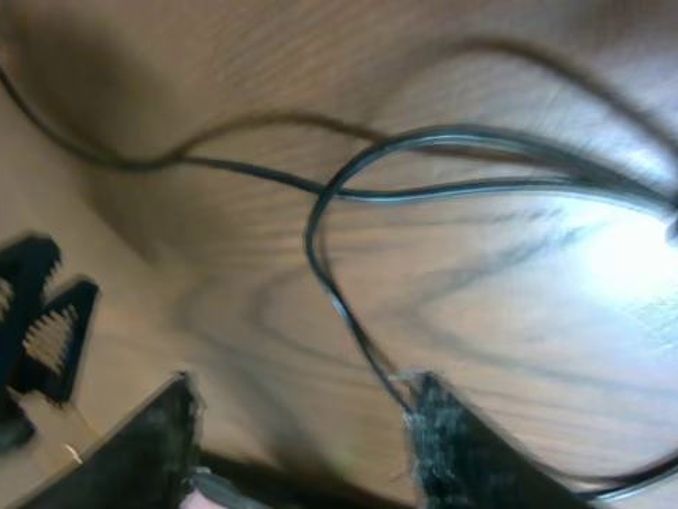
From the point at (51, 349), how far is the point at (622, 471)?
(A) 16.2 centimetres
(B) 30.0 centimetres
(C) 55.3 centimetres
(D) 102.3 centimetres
B
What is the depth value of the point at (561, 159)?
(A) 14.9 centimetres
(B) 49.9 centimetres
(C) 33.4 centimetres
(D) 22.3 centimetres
A
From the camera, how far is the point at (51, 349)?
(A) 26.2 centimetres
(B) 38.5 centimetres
A
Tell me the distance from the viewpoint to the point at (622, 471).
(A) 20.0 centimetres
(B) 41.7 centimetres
A
